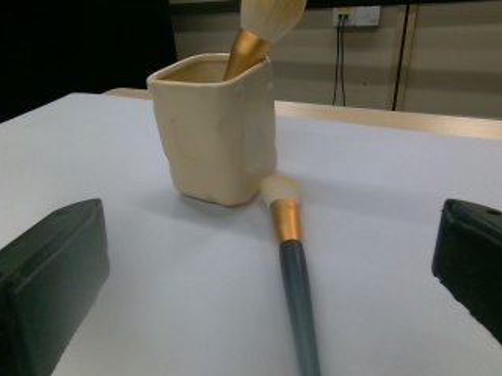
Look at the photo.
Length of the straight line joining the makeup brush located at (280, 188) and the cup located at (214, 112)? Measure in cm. 8.3 cm.
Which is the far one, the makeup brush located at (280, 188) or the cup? The makeup brush.
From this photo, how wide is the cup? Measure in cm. 9.5 cm.
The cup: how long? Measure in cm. 13.8 cm.
